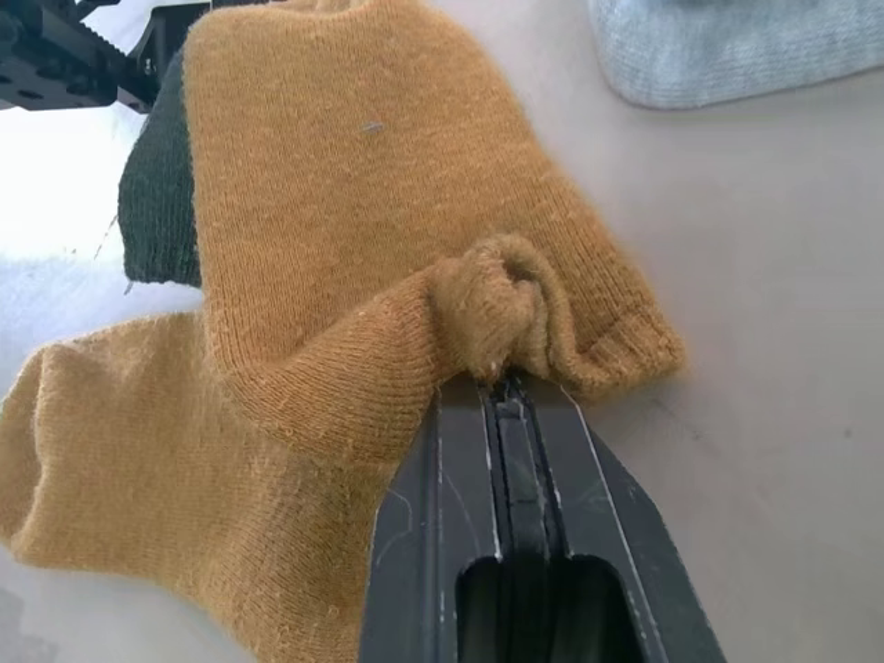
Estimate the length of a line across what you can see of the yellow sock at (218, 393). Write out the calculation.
Real size ≈ 16.1 cm
Edge pixels: (33, 563), (524, 115)
Size in the image = √((524 − 33)² + (563 − 115)²) = 665 px
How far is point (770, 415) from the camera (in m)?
0.092
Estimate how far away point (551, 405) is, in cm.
7.6
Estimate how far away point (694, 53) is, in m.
0.112
